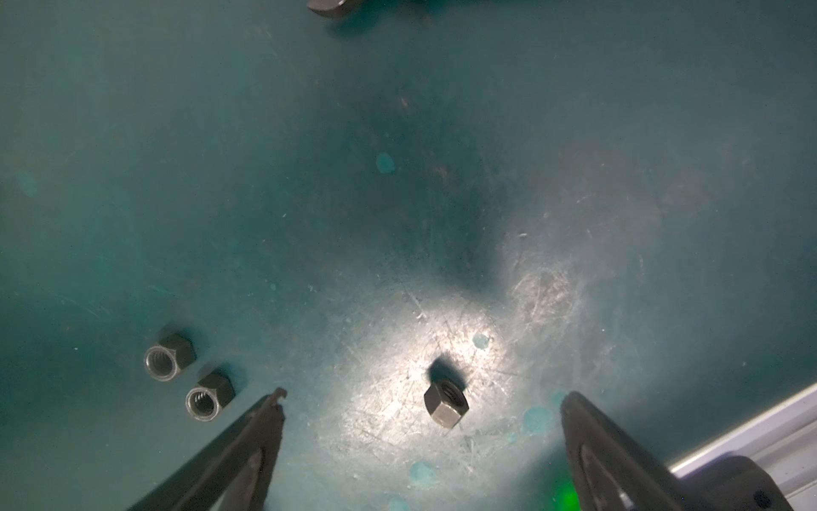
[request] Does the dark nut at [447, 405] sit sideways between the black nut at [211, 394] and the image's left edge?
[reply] no
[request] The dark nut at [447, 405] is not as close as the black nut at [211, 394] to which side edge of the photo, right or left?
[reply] left
